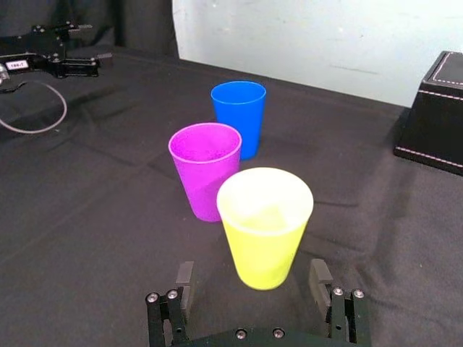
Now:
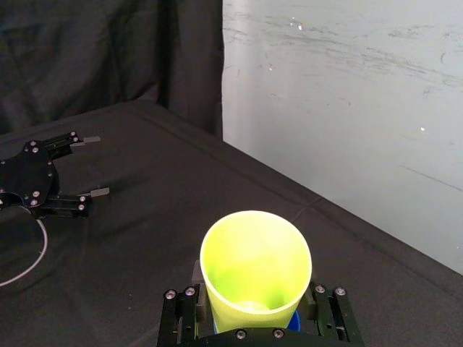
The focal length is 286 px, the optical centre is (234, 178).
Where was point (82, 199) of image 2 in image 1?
[92, 59]
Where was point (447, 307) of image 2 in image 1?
[360, 112]
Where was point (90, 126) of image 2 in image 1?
hidden
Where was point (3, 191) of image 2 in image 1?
[28, 53]
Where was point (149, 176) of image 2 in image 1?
[129, 84]
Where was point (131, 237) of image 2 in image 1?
[128, 114]
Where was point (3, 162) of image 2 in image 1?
[19, 37]
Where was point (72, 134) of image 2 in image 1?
[67, 22]
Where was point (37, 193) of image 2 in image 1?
[56, 54]
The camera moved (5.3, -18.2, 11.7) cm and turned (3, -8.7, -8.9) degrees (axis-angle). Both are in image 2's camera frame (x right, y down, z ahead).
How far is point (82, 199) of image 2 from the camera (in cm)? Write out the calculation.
Same point in image 1: (92, 59)
Lens distortion: small
With the camera's turn undone = (92, 59) rotated by (-3, 8.7, 8.9) degrees = (162, 66)
Shift in y = 66 − 199 = -133 px
Pixels from centre = 66 − 178 = -112 px
Depth = (focal length × move down − pixels from centre × move ahead) / shift = (286 × (-18.2) − (-112) × 11.7) / (-133) = (-5205.2 − (-1310.4)) / (-133) = -3894.8 / (-133) = 29.3 cm
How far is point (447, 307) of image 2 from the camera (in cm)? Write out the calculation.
Same point in image 1: (360, 112)
Lens distortion: small
With the camera's turn undone = (360, 112) rotated by (-3, 8.7, 8.9) degrees = (423, 148)
Shift in y = 148 − 307 = -159 px
Pixels from centre = 148 − 178 = -30 px
Depth = (focal length × move down − pixels from centre × move ahead) / shift = (286 × (-18.2) − (-30) × 11.7) / (-159) = (-5205.2 − (-351)) / (-159) = -4854.2 / (-159) = 30.5 cm
